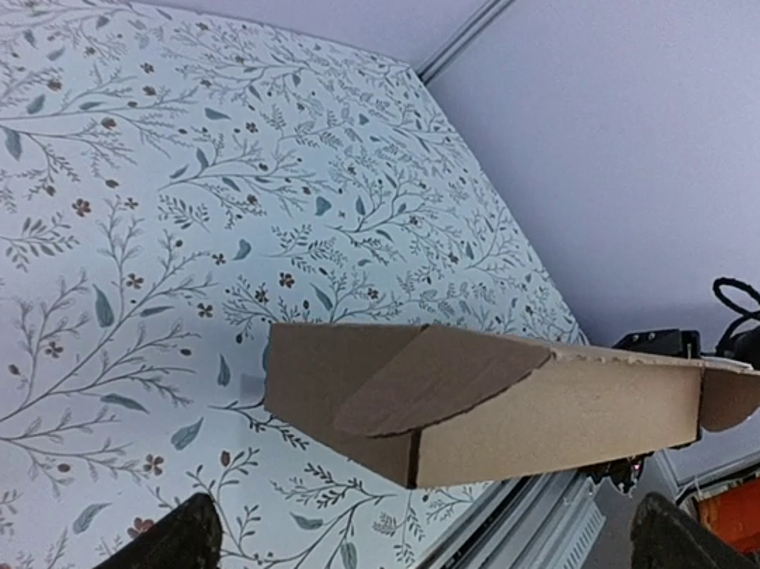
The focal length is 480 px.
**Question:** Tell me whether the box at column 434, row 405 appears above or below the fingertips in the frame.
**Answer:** above

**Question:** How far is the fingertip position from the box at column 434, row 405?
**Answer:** 5.5 cm

